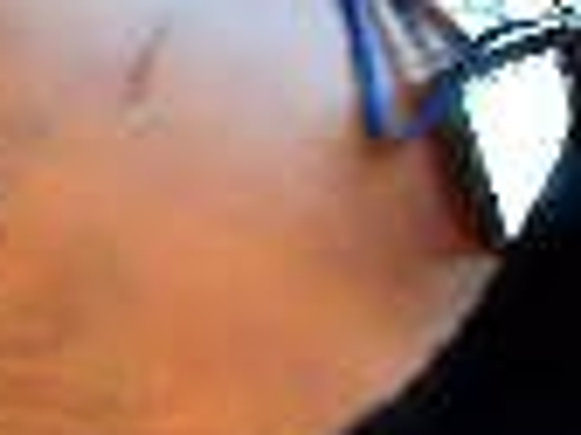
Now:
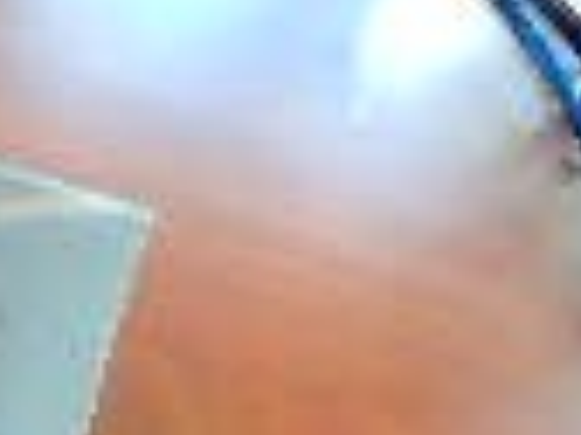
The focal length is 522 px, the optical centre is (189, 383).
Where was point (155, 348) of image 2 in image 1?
out of view
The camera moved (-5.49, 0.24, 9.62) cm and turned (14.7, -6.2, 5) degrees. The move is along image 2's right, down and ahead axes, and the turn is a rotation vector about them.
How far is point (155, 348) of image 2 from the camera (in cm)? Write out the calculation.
Same point in image 1: out of view, so can't triangulate
Estimated depth ≈ 9.8 cm
